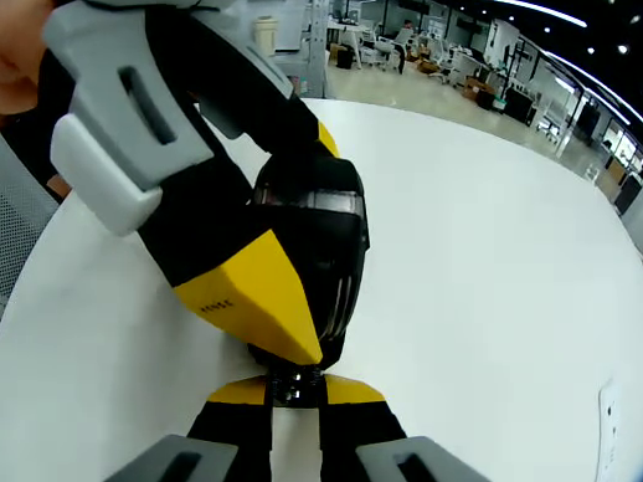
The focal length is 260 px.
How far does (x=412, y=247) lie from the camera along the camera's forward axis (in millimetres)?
189

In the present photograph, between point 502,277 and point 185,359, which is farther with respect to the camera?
point 502,277

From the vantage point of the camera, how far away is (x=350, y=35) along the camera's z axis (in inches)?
125.31

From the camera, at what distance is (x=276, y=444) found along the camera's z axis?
9.9cm

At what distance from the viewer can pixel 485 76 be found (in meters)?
3.30

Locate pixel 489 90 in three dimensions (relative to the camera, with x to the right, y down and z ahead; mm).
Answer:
(2836, -2506, 3165)

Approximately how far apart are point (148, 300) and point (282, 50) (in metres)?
1.01

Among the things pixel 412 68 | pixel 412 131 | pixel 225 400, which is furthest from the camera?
pixel 412 68

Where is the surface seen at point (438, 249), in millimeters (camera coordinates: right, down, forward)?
(92, 6, 192)

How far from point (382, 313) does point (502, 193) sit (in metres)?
0.24

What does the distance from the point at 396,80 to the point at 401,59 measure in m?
0.51

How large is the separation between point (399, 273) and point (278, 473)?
143 mm

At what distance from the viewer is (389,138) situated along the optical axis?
0.30 metres

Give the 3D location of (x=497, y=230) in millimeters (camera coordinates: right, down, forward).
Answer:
(173, -12, 216)

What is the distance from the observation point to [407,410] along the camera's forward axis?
116 millimetres

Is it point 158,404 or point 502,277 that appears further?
point 502,277

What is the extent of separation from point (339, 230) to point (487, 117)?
4.22 meters

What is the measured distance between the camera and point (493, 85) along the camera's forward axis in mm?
3245

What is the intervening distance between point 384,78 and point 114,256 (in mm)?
4130

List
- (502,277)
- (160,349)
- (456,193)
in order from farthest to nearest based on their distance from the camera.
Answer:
(456,193) → (502,277) → (160,349)

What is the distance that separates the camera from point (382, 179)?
0.790ft

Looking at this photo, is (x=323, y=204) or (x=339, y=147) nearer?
(x=323, y=204)

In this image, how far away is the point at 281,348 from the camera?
76 millimetres
